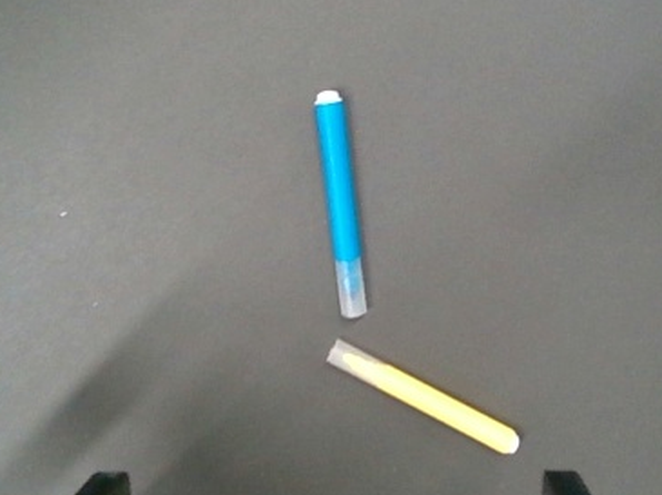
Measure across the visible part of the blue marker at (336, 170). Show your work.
Physical span ≈ 13.4 cm
Opposite edges: (327, 91), (355, 316)
Apparent span = √((355 − 327)² + (316 − 91)²) = 227 px
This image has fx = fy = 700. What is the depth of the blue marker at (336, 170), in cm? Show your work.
Depth = focal length × physical span ÷ apparent span = 700 × 13.4 ÷ 227 = 41.3 cm
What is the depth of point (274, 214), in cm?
41.9
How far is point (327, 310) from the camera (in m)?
0.431
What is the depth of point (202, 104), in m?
0.406
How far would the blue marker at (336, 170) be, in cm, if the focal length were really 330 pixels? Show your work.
Depth = focal length × physical span ÷ apparent span = 330 × 13.4 ÷ 227 = 19.5 cm
